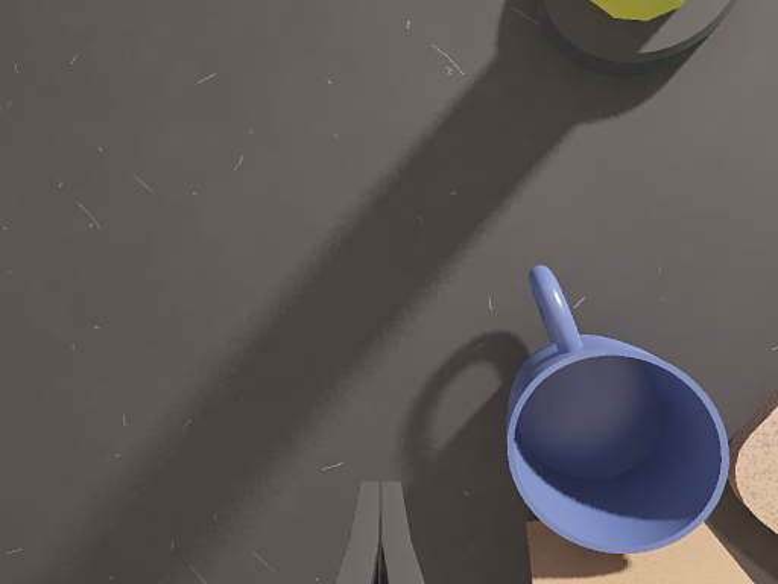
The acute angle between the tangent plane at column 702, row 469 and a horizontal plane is 90 degrees.
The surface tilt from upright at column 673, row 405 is 3 degrees.
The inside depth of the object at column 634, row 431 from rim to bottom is 2.4 inches.
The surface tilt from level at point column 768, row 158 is 0 degrees.
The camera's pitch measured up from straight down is 13 degrees.
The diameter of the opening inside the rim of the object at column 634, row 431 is 2.9 inches.
